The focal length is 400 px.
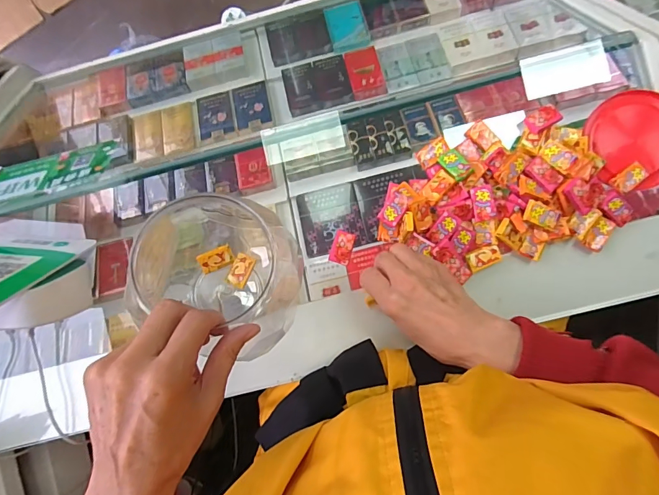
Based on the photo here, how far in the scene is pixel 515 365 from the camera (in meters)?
0.313

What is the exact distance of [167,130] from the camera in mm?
700

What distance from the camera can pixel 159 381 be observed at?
228 millimetres

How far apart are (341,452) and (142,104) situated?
2.324ft

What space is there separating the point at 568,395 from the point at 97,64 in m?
0.886

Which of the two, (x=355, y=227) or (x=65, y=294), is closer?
(x=65, y=294)

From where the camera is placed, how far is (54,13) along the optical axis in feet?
4.200

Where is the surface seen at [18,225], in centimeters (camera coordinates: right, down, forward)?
(-50.1, -3.6, 66.0)

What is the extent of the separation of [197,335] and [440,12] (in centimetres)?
68.4

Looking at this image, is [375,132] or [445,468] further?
[375,132]

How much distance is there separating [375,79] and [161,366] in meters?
0.576

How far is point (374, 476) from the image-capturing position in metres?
0.206

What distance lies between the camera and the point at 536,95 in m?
0.596

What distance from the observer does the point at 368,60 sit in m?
0.669

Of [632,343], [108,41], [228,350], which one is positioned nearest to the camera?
[228,350]

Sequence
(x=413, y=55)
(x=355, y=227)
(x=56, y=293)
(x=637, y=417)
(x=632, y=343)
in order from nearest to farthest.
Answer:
(x=637, y=417) → (x=632, y=343) → (x=56, y=293) → (x=355, y=227) → (x=413, y=55)

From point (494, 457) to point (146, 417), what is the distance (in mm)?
189

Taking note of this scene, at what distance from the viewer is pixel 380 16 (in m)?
0.701

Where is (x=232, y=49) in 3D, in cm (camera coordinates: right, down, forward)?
(-17.4, -35.7, 72.3)

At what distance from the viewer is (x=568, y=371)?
0.307 meters

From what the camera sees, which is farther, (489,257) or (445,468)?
(489,257)

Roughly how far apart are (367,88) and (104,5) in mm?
1125

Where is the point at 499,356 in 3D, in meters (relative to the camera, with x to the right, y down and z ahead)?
(0.138, 0.088, 0.318)
